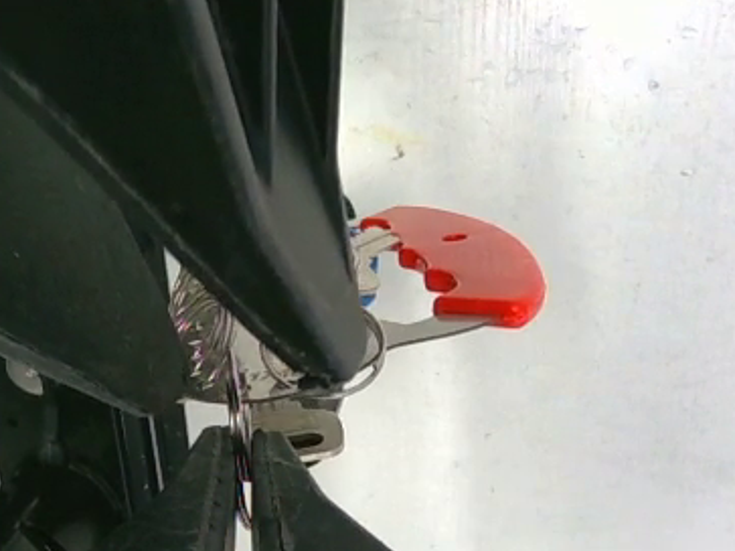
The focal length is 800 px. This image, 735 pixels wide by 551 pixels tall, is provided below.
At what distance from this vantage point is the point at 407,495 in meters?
0.394

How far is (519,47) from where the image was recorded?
334 mm

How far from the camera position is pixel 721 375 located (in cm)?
37.2

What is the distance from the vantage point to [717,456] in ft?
1.258

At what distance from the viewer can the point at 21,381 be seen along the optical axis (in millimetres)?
369

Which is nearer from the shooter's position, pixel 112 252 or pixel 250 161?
pixel 250 161

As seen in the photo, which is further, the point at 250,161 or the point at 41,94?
the point at 250,161

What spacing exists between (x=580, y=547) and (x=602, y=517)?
2.0 centimetres

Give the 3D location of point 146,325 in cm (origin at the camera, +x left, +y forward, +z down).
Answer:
(3.3, 11.8, 0.7)

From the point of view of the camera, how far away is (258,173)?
85 millimetres

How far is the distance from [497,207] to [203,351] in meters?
0.232

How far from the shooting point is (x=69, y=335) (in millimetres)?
100

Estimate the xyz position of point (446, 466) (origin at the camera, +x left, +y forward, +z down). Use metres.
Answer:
(-0.038, 0.389, 0.093)

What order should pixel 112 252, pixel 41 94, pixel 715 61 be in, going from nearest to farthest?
pixel 41 94
pixel 112 252
pixel 715 61

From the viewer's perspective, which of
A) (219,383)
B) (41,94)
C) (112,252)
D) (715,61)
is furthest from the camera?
(715,61)

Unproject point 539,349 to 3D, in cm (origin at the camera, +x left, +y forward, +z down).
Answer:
(-7.6, 37.0, 3.4)

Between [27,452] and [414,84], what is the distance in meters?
0.254

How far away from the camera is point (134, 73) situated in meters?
0.060

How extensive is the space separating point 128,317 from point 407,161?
0.245 metres

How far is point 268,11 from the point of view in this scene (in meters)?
0.081

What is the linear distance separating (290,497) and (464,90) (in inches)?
10.36
